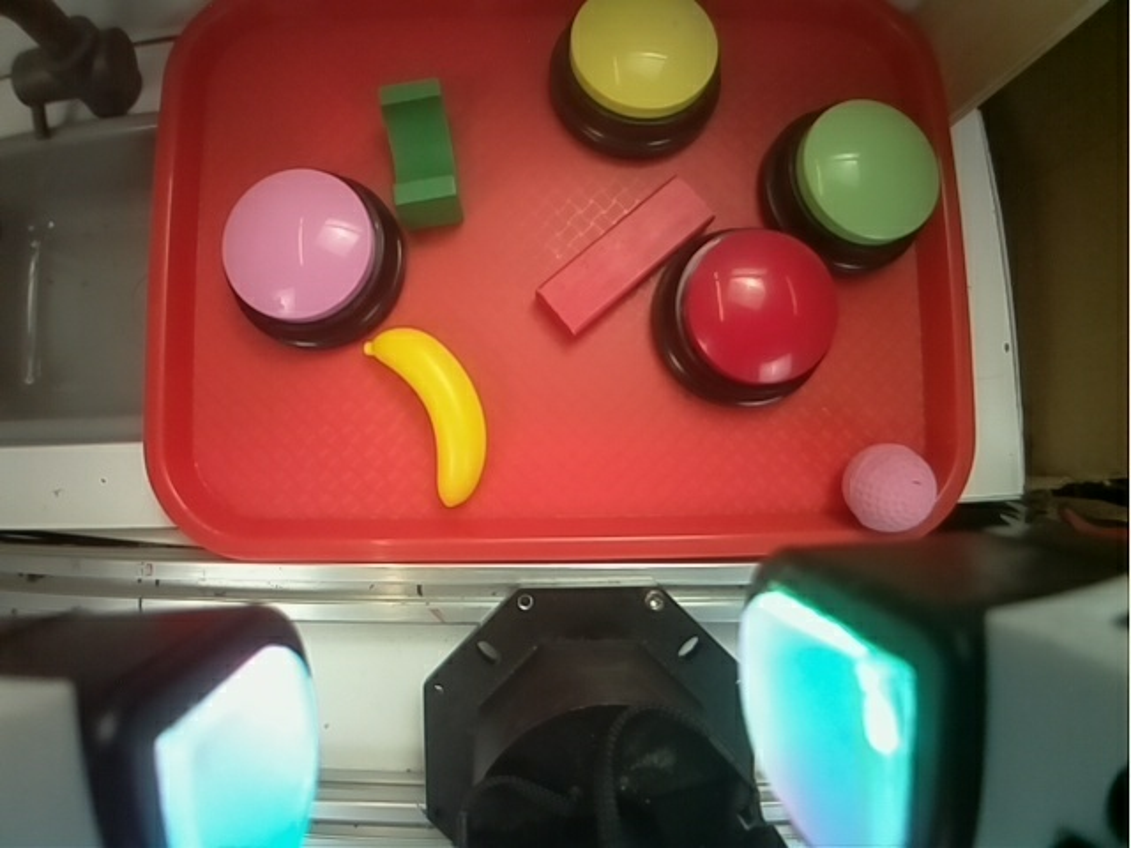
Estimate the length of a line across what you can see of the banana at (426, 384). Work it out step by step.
True size ≈ 8.1 cm
Edge pixels: (398, 329), (478, 483)
Size in pixels = √((478 - 398)² + (483 - 329)²) = 174 px
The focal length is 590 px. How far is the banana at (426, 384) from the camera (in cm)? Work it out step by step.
Depth = focal length · true size / size in pixels = 590 · 8.1 / 174 = 27.5 cm
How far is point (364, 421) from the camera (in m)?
0.28
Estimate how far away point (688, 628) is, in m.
0.26
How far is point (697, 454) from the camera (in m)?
0.29
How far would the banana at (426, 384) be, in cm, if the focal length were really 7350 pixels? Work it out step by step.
Depth = focal length · true size / size in pixels = 7350 · 8.1 / 174 = 342.2 cm
